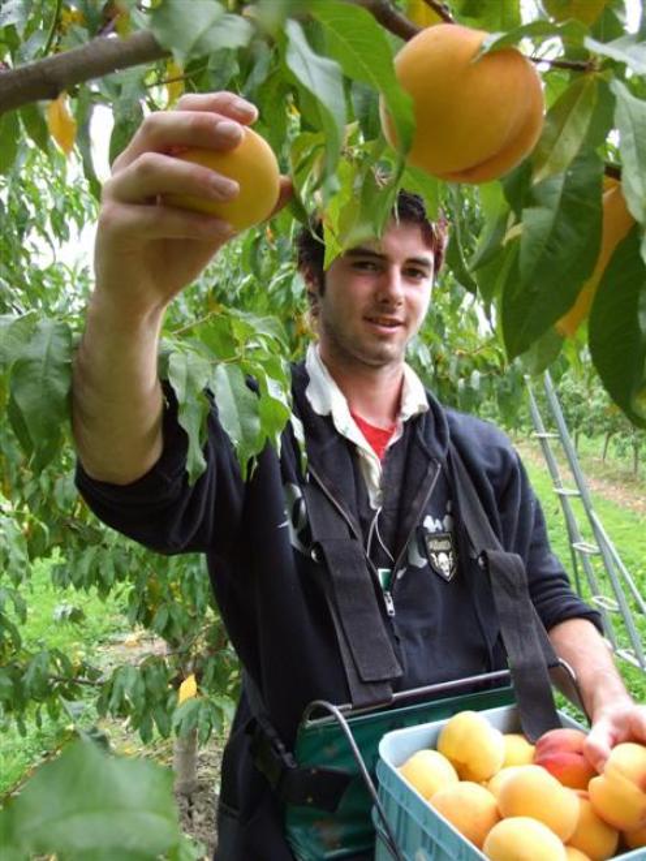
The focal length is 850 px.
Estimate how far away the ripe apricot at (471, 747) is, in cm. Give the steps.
Edge pixels: (446, 722), (497, 772)
Real size ≈ 10.0 cm
Apparent size = sqrt((497 - 446)^2 + (772 - 722)^2) = 71 px
Distance = focal length * real size / apparent size = 850 * 10.0 / 71 = 119.7 cm
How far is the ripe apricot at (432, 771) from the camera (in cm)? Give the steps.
Edge pixels: (415, 753), (442, 789)
Real size ≈ 6.2 cm
Apparent size = sqrt((442 - 415)^2 + (789 - 753)^2) = 45 px
Distance = focal length * real size / apparent size = 850 * 6.2 / 45 = 117.1 cm
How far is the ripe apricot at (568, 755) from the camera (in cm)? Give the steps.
Edge pixels: (570, 728), (570, 788)
Real size ≈ 8.3 cm
Apparent size = 788 - 728 = 60 px
Distance = focal length * real size / apparent size = 850 * 8.3 / 60 = 117.6 cm
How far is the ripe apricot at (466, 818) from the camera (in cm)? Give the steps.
Edge pixels: (431, 798), (482, 846)
Real size ≈ 9.0 cm
Apparent size = sqrt((482 - 431)^2 + (846 - 798)^2) = 70 px
Distance = focal length * real size / apparent size = 850 * 9.0 / 70 = 109.3 cm
